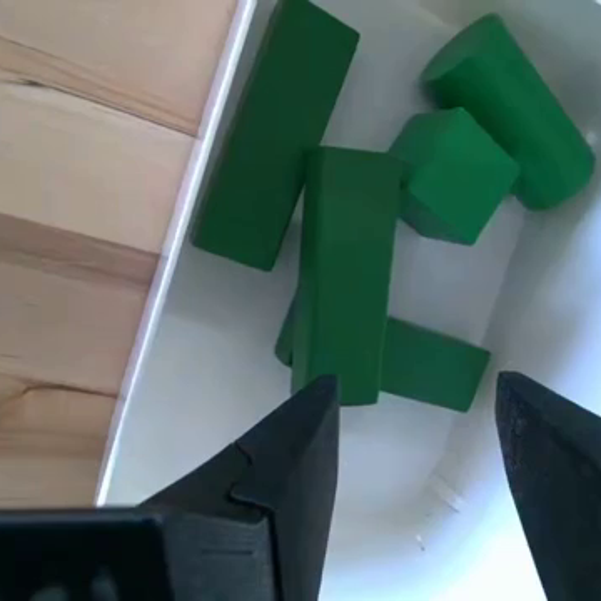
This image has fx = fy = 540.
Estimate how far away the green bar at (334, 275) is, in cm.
15.6
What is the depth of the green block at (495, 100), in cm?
18.3
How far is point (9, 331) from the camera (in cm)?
15.1
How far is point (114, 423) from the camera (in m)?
0.169
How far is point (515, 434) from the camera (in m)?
0.094
